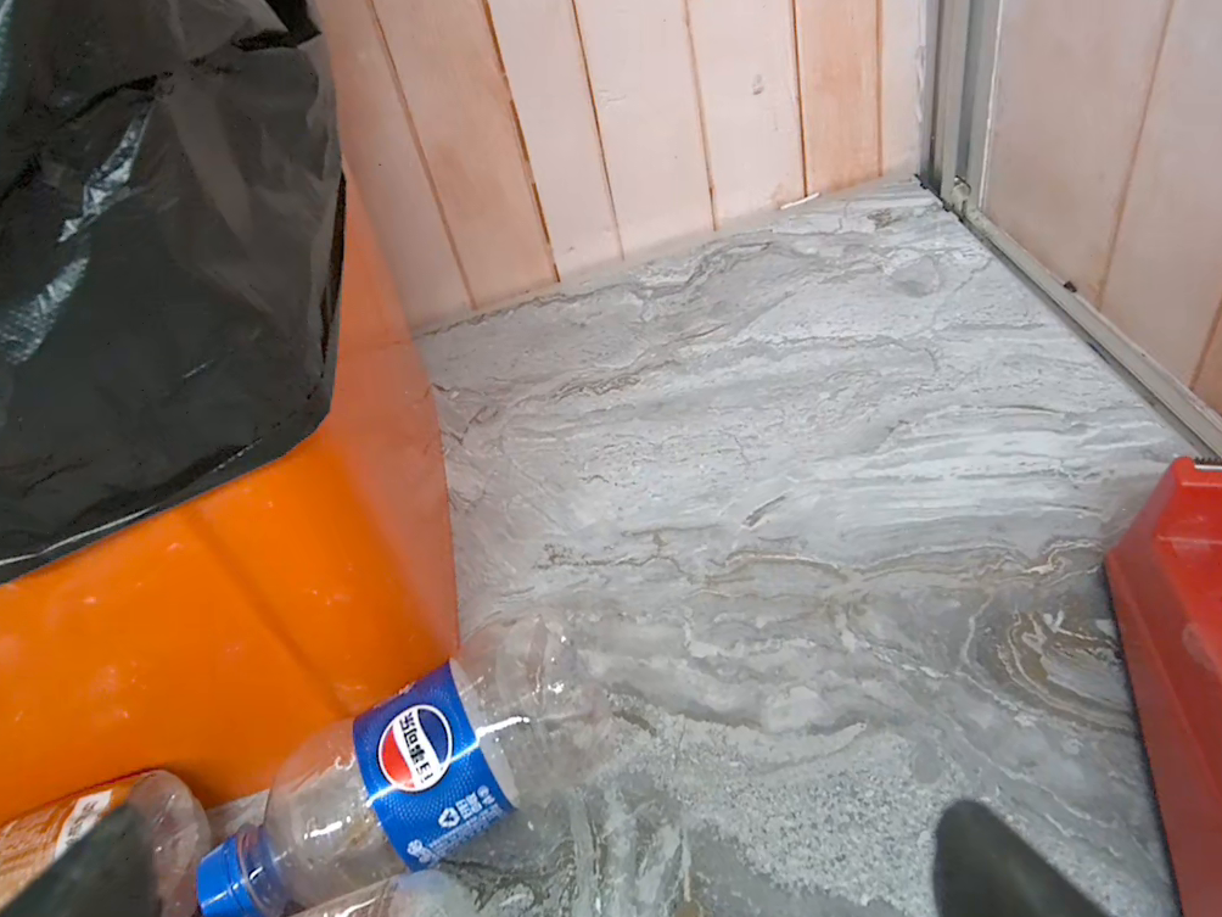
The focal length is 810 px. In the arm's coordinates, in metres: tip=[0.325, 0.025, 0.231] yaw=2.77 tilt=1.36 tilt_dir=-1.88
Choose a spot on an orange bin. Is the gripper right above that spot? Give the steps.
Orange bin: at (261, 613)
Going straight down, the gripper lands: below the image
Gap right in the image ≈ -0.126 m
Gap up in the image ≈ 0.130 m
Image right, in the arm's axes = (cos(yaw), sin(yaw)) = (cos(2.77), sin(2.77)) = (-0.932, 0.363)
Image up, in the arm's axes = (-sin(yaw), cos(yaw)) = (-0.363, -0.932)
Move = gap right × image right + gap up × image up = -0.126 × (-0.932, 0.363) + 0.130 × (-0.363, -0.932) = (0.070, -0.167) m
Goal = tip + move = (0.325, 0.025) + (0.070, -0.167) = (0.395, -0.142) m
Distance to move = √(0.070² + (-0.167)²) = 0.181 m
Lined up (within 0.02 m)? 0.181 ≥ 0.02, so no
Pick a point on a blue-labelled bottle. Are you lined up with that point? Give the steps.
Blue-labelled bottle: at (488, 734)
Going straight down, the gripper lands: below the image
Gap right in the image ≈ -0.061 m
Gap up in the image ≈ 0.108 m
Image right, in the arm's axes = (cos(yaw), sin(yaw)) = (cos(2.77), sin(2.77)) = (-0.932, 0.363)
Image up, in the arm's axes = (-sin(yaw), cos(yaw)) = (-0.363, -0.932)
Move = gap right × image right + gap up × image up = -0.061 × (-0.932, 0.363) + 0.108 × (-0.363, -0.932) = (0.018, -0.123) m
Goal = tip + move = (0.325, 0.025) + (0.018, -0.123) = (0.343, -0.098) m
Distance to move = √(0.018² + (-0.123)²) = 0.124 m
Lined up (within 0.02 m)? 0.124 ≥ 0.02, so no
